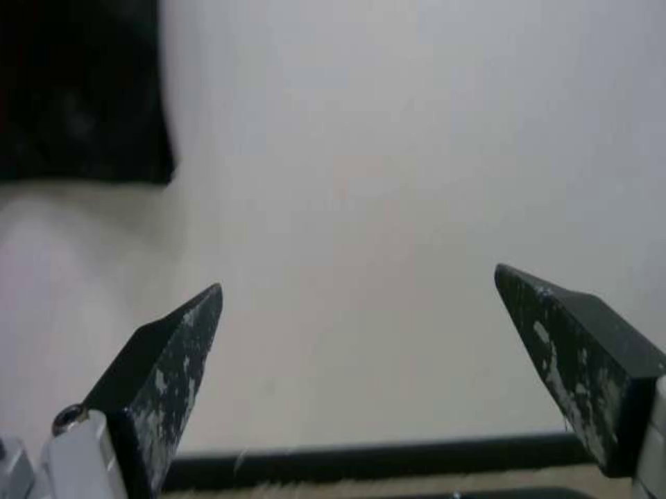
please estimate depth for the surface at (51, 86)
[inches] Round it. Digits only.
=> 13
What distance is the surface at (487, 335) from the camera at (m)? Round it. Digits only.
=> 0.56
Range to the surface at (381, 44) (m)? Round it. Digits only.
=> 0.42
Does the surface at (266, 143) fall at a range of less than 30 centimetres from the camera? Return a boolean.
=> False
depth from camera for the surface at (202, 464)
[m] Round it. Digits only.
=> 0.56
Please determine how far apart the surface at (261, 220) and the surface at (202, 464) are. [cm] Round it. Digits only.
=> 33
